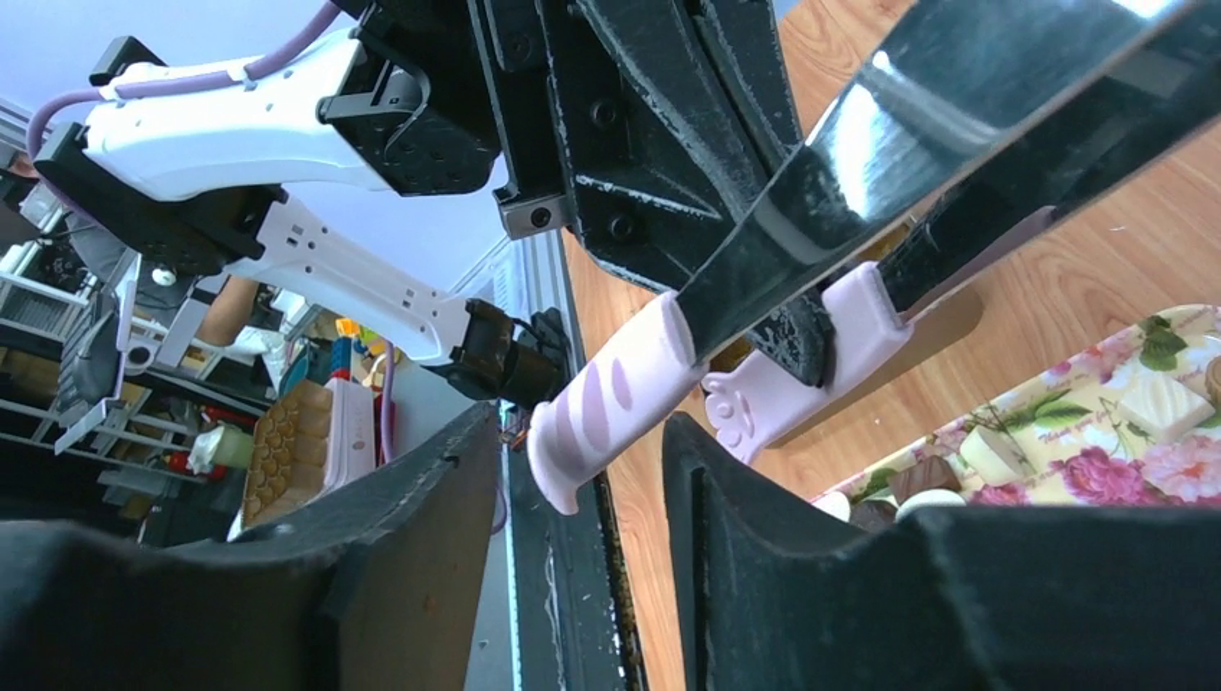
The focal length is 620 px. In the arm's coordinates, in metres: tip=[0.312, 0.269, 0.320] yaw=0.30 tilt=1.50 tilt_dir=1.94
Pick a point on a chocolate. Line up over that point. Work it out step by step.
Chocolate: at (930, 475)
Where the gripper would land: (960, 604)
Gap right in the image ≈ 0.007 m (as if seen from straight overhead; perspective puts the point's pixel left of the landing spot)
Gap up in the image ≈ 0.067 m
Image right, in the arm's axes = (cos(yaw), sin(yaw)) = (cos(0.30), sin(0.30)) = (0.955, 0.296)
Image up, in the arm's axes = (-sin(yaw), cos(yaw)) = (-0.296, 0.955)
Move = gap right × image right + gap up × image up = 0.007 × (0.955, 0.296) + 0.067 × (-0.296, 0.955) = (-0.013, 0.066) m
New position = tip + move = (0.312, 0.269) + (-0.013, 0.066) = (0.299, 0.335) m
Length of the move = √((-0.013)² + 0.066²) = 0.067 m
Lined up to begin with (within 0.02 m)? 0.067 ≥ 0.02, so no
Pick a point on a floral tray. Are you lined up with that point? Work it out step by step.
Floral tray: at (1096, 459)
Where the gripper would land: (960, 604)
Gap right in the image ≈ 0.084 m
Gap up in the image ≈ 0.059 m
Image right, in the arm's axes = (cos(yaw), sin(yaw)) = (cos(0.30), sin(0.30)) = (0.955, 0.296)
Image up, in the arm's axes = (-sin(yaw), cos(yaw)) = (-0.296, 0.955)
Move = gap right × image right + gap up × image up = 0.084 × (0.955, 0.296) + 0.059 × (-0.296, 0.955) = (0.063, 0.081) m
New position = tip + move = (0.312, 0.269) + (0.063, 0.081) = (0.375, 0.350) m
Length of the move = √(0.063² + 0.081²) = 0.103 m
Lined up (within 0.02 m)? 0.103 ≥ 0.02, so no
